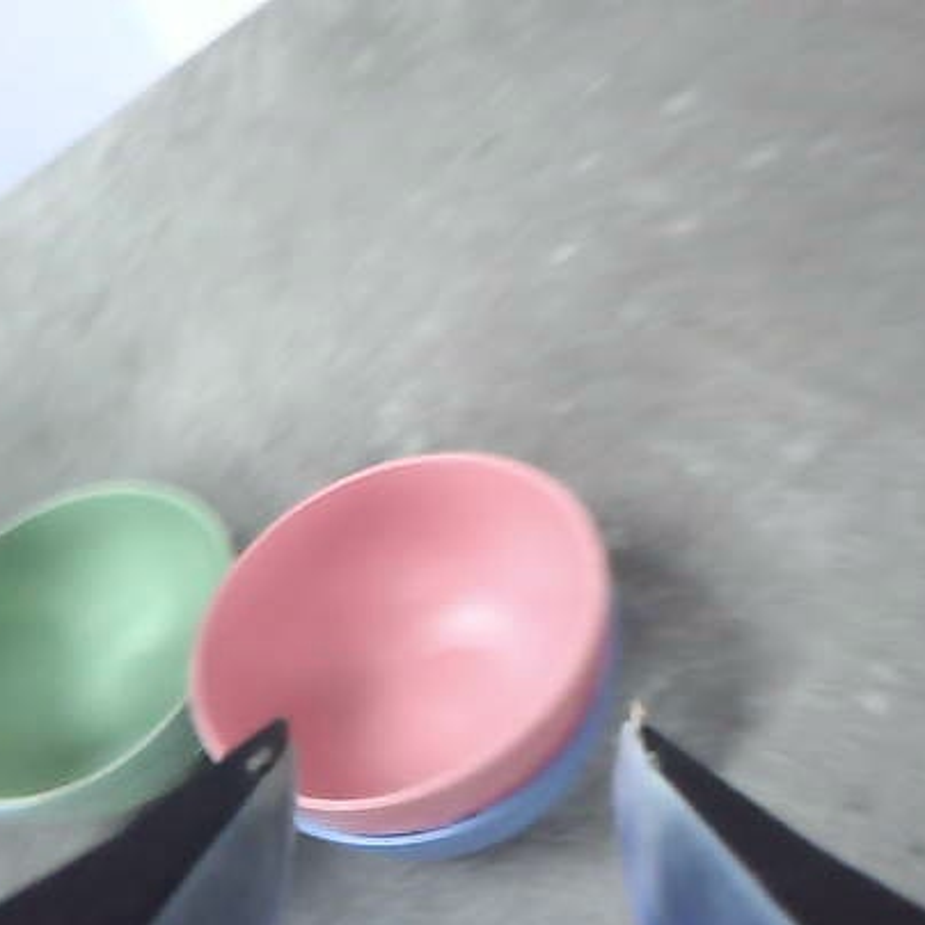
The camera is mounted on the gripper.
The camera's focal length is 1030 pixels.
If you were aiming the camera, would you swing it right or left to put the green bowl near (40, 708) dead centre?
left
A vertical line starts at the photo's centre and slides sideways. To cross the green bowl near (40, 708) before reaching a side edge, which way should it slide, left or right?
left
